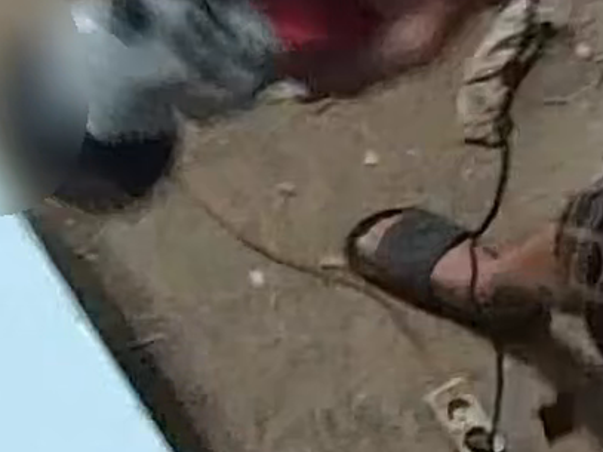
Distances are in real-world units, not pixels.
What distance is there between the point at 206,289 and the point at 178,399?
150mm

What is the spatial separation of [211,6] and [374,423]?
1.022 meters

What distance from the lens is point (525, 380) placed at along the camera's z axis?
1327 mm

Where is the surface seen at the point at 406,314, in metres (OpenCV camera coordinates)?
(0.143, 0.121, 1.365)

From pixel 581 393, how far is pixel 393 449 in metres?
0.259

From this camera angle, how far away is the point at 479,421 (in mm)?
1312

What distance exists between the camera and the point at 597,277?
627mm

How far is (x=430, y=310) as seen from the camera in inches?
53.52

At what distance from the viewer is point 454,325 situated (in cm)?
135.4

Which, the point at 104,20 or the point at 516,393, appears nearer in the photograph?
the point at 104,20

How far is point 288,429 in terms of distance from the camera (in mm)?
1338

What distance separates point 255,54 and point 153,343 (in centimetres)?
99.3

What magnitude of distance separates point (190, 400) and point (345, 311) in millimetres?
240

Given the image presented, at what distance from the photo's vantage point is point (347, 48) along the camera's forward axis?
42.7 centimetres

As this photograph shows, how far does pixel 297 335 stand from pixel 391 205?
0.219m

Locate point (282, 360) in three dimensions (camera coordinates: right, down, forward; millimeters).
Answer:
(-25, 182, 1361)

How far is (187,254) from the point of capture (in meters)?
1.356

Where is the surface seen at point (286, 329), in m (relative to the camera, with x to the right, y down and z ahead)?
(-0.020, 0.141, 1.369)

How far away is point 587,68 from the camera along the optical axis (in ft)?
4.659

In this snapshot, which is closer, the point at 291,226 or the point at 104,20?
the point at 104,20
